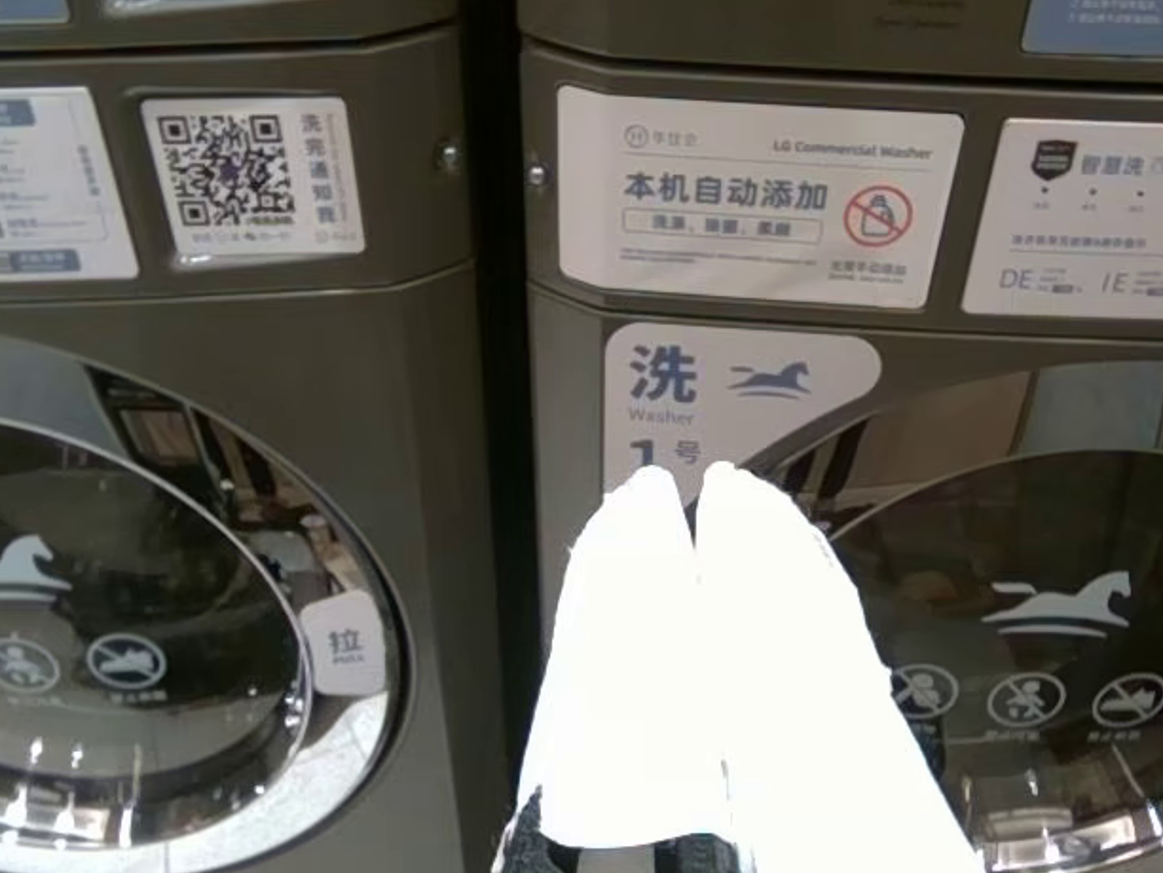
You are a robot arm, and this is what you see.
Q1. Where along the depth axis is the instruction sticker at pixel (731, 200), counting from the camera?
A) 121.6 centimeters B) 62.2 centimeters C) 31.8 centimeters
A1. B) 62.2 centimeters

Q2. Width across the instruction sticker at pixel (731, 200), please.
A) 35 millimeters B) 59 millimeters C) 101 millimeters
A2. C) 101 millimeters

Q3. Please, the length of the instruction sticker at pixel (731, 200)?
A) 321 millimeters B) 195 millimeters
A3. B) 195 millimeters

